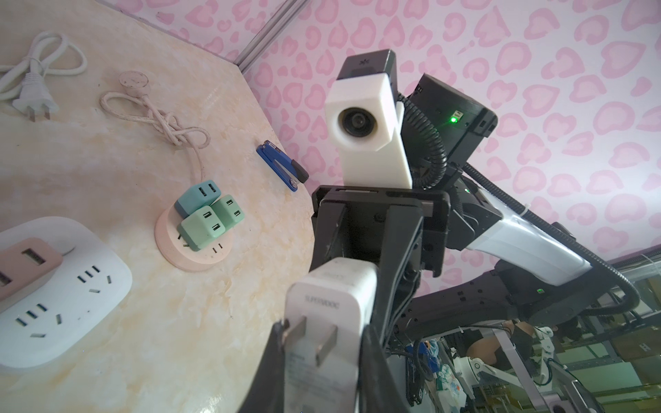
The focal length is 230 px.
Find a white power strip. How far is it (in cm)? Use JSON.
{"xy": [49, 320], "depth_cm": 18.3}
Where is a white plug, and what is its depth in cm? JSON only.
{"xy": [324, 349], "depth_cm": 7.6}
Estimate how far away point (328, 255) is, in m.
0.144
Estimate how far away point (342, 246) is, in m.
0.164
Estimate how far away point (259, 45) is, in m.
0.716
